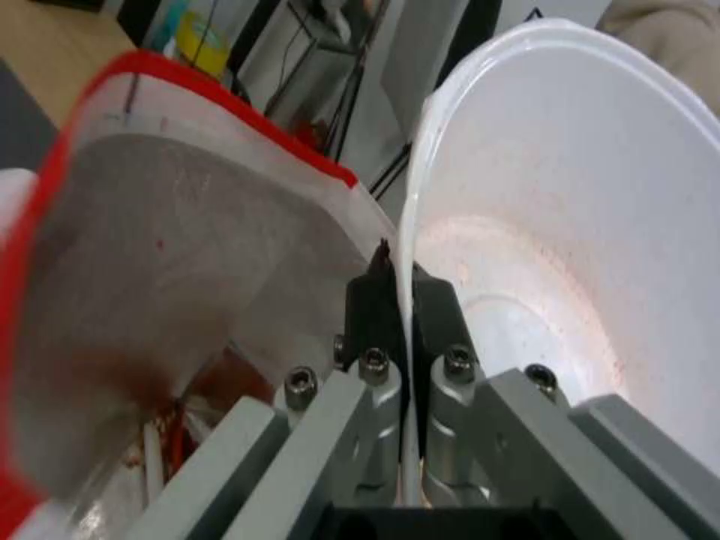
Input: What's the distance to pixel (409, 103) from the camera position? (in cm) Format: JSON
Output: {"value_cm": 147.6}
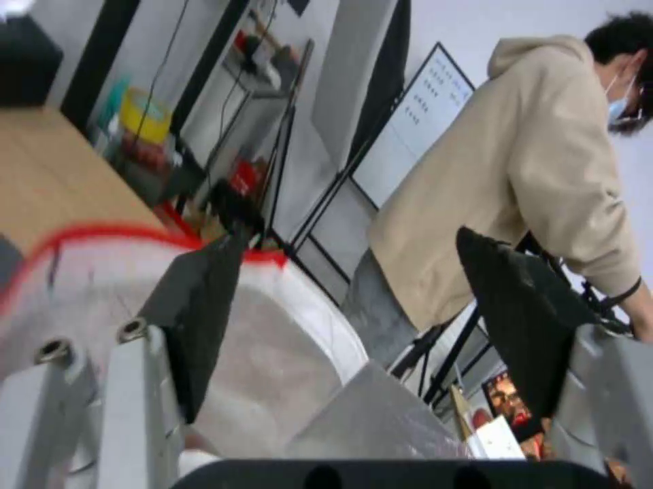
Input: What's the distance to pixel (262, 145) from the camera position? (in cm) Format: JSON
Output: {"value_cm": 258.9}
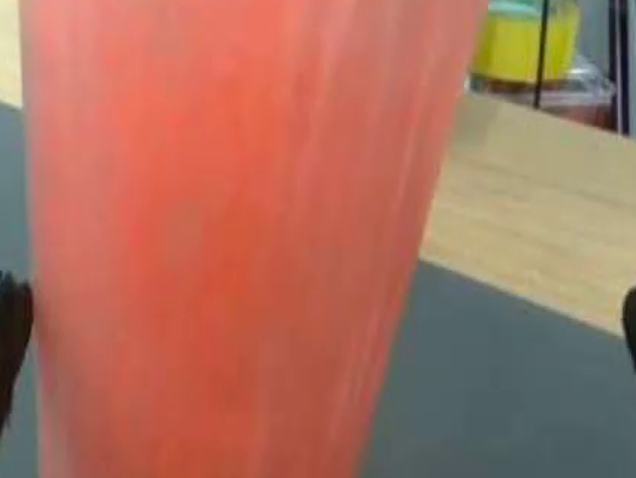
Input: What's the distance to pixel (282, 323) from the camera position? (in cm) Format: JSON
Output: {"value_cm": 9.2}
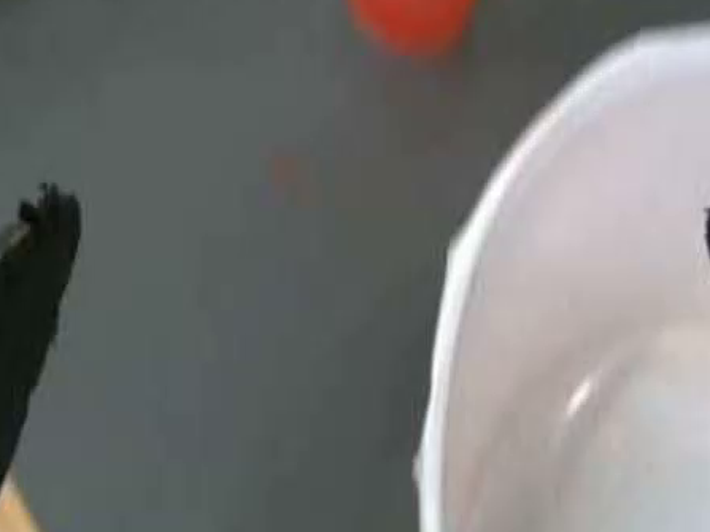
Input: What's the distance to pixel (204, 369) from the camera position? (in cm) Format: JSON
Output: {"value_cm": 26.4}
